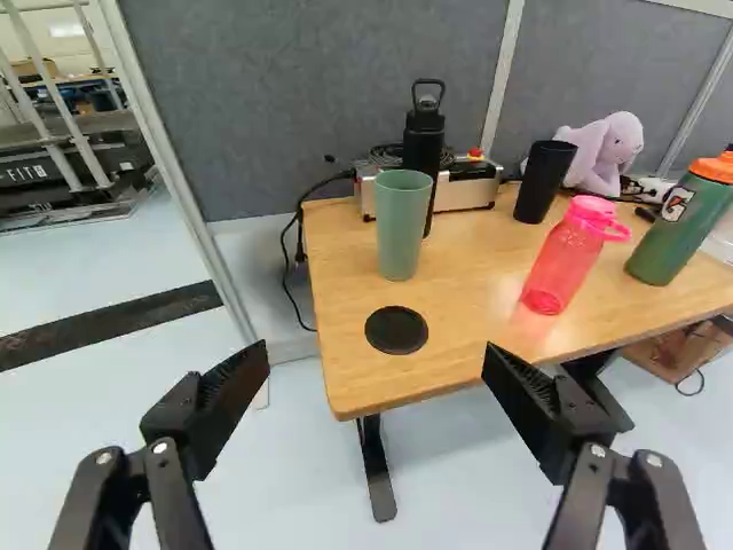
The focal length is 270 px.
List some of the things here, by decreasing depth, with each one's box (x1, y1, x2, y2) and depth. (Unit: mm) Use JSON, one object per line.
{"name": "purple plush toy", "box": [553, 111, 644, 197], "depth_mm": 677}
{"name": "black cup", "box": [513, 140, 577, 225], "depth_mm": 558}
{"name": "black water bottle", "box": [402, 79, 446, 238], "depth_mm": 472}
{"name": "black round coaster", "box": [364, 306, 428, 355], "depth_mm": 398}
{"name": "green cup", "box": [375, 170, 433, 281], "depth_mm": 380}
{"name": "pink water bottle", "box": [521, 196, 631, 315], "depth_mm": 356}

